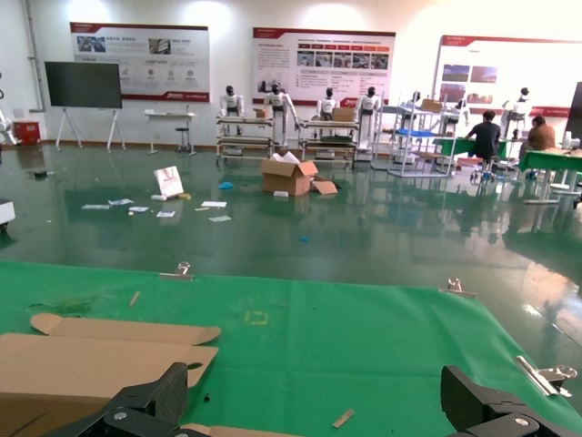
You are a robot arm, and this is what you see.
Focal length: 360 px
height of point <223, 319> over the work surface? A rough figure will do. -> Its height is 0 cm.
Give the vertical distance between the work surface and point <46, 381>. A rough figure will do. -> Its height is 4 cm.
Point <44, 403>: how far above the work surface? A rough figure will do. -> It's 4 cm up.
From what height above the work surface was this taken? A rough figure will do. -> The camera is at 35 cm.
